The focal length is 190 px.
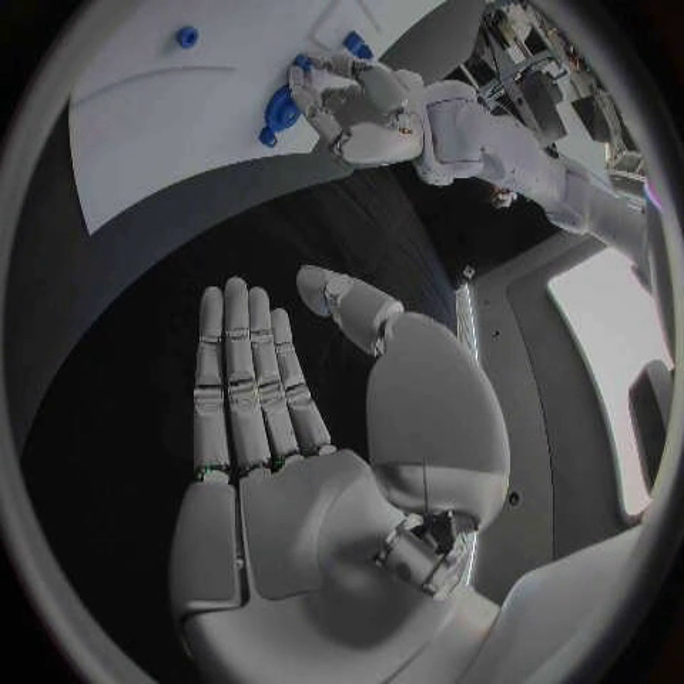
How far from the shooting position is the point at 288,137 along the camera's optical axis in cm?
24.8

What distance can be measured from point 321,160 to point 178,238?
37.9 cm

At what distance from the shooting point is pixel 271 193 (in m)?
0.370

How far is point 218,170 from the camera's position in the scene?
0.638ft

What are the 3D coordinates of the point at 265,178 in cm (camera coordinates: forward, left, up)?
(30.8, 14.2, 25.2)

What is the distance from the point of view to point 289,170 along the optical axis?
0.350 meters

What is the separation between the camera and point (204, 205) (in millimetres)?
224

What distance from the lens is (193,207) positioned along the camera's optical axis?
0.668 feet

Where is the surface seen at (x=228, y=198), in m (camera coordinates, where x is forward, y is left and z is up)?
(0.264, 0.188, 0.195)

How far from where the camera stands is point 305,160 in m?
0.363

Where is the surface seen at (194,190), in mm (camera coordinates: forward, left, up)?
(183, 192, 161)

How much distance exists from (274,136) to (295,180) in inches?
9.03

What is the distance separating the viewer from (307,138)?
28.8cm

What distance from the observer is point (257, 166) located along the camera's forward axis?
0.256 meters
